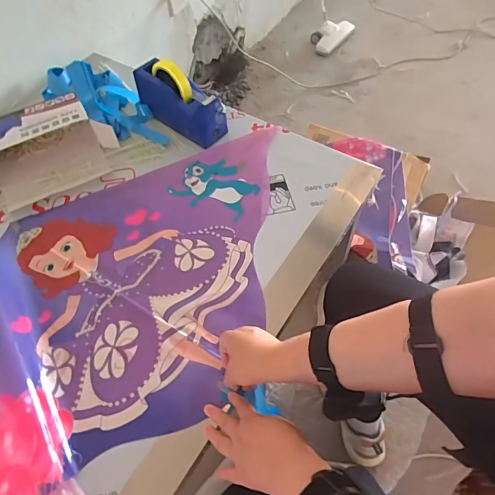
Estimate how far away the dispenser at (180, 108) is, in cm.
80.8
